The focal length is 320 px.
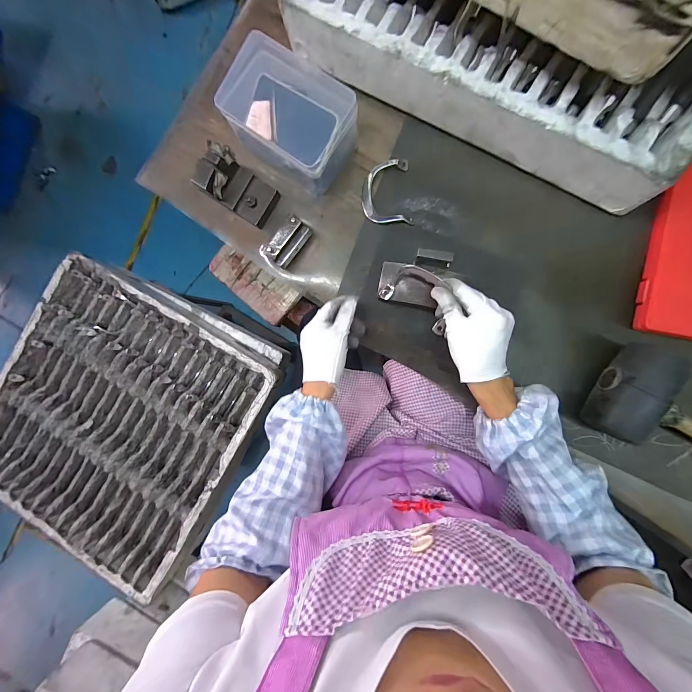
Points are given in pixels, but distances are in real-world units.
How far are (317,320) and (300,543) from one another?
24.8 cm

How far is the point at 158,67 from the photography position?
1487 mm

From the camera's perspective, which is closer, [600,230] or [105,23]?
[600,230]

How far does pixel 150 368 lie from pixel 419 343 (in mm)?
580

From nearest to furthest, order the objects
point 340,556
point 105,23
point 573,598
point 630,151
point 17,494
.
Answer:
point 573,598
point 340,556
point 630,151
point 17,494
point 105,23

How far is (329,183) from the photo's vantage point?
49.7 cm

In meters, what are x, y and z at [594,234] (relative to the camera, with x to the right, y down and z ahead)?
(0.354, -0.160, 0.454)

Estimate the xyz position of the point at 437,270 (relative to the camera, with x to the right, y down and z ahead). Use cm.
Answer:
(12.0, -9.9, 41.8)

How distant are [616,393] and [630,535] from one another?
15.2 centimetres

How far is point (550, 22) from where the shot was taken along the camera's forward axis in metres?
0.30

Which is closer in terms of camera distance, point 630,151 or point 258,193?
point 630,151

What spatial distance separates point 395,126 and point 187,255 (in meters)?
1.23

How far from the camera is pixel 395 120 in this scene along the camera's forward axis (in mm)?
492

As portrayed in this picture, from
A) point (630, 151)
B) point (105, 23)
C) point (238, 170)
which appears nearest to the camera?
point (630, 151)

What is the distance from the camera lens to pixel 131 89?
1508 mm

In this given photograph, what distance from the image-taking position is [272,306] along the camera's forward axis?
3.030 feet

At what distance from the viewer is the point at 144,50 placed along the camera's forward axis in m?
1.49

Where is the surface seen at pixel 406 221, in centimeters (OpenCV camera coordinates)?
(8.8, -18.2, 46.7)

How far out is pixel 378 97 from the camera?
47.9cm

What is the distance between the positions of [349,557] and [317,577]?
32 millimetres

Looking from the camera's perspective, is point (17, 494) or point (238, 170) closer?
point (238, 170)

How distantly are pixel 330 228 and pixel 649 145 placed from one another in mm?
391

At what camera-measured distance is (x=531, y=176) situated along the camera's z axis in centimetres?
45.3
